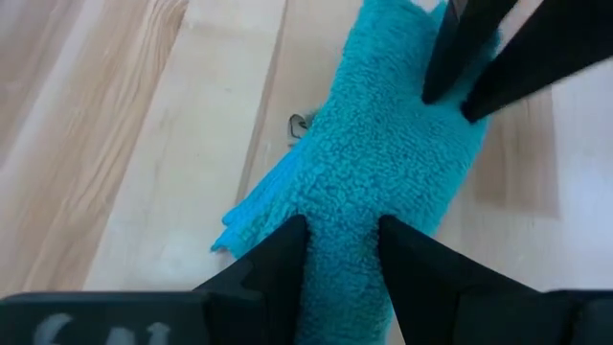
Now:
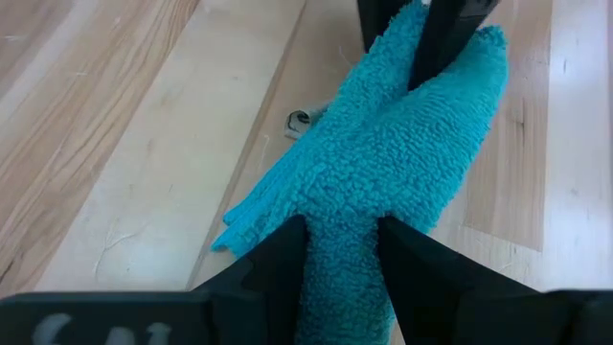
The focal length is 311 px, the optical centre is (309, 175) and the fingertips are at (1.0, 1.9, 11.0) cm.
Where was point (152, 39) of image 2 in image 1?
[143, 65]
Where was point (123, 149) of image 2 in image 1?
[132, 176]
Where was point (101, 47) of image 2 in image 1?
[95, 80]
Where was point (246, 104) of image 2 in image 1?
[242, 114]
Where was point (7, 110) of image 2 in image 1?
[18, 157]
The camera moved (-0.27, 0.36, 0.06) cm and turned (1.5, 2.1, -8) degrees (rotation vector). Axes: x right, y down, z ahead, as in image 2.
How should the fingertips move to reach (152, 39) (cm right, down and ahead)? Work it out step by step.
In image 1: (143, 65)
Lens distortion: small
Corrected for the turn = (143, 65) rotated by (-1.5, -2.1, 8) degrees = (147, 49)
Shift in y = 49 - 39 = 10 px
Pixels from centre = 49 - 175 = -126 px
Depth = (focal length · move down - pixels from centre · move ahead) / shift = (311 · 0.36 - (-126) · 0.06) / 10 = (111.96 - (-7.56)) / 10 = 119.52 / 10 = 12.0 cm
Right of the camera = (x - centre x) · depth / focal length = (152 - 309) · 12.0 / 311 = -6.1 cm
Down from the camera = (y - centre y) · depth / focal length = (39 - 175) · 12.0 / 311 = -5.2 cm
Offset = (right, down, depth) - fingertips = (-6.1, -5.2, 12.0) - (1.0, 1.9, 11.0) = (-7.1, -7.1, 1.0) cm
Between the fingers? no
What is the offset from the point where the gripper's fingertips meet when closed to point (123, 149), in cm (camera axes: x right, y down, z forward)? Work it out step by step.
In image 1: (132, 176)
Lens distortion: small
Corrected for the turn = (132, 176) rotated by (-1.5, -2.1, 8) degrees = (118, 158)
Shift in y = 158 - 149 = 9 px, too small to triangulate
Depth by eye ≈ 11.0 cm
Right of the camera = (x - centre x) · depth / focal length = (123 - 309) · 11.0 / 311 = -6.6 cm
Down from the camera = (y - centre y) · depth / focal length = (149 - 175) · 11.0 / 311 = -0.9 cm
Offset = (right, down, depth) - fingertips = (-6.6, -0.9, 11.0) - (1.0, 1.9, 11.0) = (-7.6, -2.8, 0.0) cm
Between the fingers? no
